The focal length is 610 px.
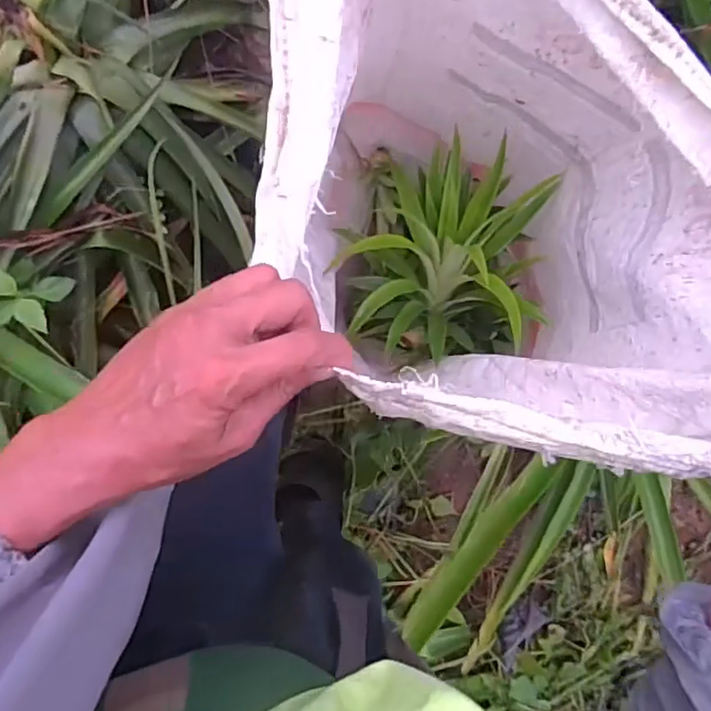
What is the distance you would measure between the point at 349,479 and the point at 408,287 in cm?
58.2

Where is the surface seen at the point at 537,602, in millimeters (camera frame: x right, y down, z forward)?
(423, 560, 1418)

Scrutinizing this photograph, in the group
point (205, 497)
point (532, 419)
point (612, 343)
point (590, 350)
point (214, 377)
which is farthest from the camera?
point (590, 350)

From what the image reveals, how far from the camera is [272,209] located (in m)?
0.36

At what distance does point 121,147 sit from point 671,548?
1.04 m

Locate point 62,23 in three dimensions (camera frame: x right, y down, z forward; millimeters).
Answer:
(-369, -425, 781)

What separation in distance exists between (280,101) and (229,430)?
0.19m

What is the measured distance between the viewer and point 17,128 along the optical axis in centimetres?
84.4

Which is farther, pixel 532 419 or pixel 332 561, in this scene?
pixel 332 561

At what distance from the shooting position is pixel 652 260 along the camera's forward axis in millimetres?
528

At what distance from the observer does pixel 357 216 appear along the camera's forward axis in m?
0.92

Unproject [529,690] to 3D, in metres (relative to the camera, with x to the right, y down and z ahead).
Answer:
(0.402, 0.752, 1.419)

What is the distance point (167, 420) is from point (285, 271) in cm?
11.8

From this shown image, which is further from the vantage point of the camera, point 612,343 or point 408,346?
point 408,346

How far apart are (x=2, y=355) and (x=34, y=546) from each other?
0.77 meters

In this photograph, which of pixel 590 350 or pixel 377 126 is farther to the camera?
pixel 377 126

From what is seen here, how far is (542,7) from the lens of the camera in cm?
46.6

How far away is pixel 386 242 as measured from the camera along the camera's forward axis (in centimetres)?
75.4

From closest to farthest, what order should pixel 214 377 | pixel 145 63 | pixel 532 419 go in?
pixel 214 377 → pixel 532 419 → pixel 145 63

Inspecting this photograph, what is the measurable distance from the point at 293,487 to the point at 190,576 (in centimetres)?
74.1

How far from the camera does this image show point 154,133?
3.034ft

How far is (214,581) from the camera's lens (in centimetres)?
52.2

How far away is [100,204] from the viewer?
946mm
